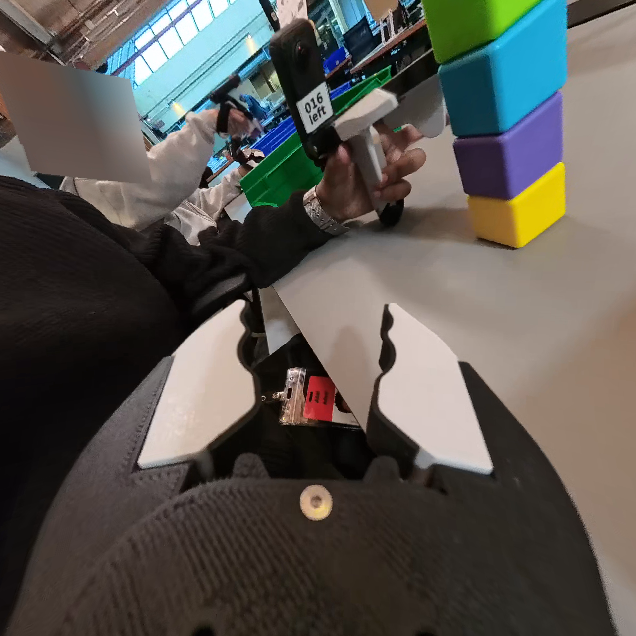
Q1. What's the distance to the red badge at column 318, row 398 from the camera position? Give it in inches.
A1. 9.3 in

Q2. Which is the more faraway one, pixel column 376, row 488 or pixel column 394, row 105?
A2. pixel column 394, row 105

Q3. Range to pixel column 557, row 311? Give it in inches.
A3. 6.1 in

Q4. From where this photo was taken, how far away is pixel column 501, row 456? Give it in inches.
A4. 2.5 in

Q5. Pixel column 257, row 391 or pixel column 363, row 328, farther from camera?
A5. pixel column 363, row 328

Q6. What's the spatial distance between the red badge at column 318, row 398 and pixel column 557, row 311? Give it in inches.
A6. 7.0 in

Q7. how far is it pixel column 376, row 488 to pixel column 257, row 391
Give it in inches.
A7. 1.6 in

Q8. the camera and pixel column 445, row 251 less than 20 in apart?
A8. yes

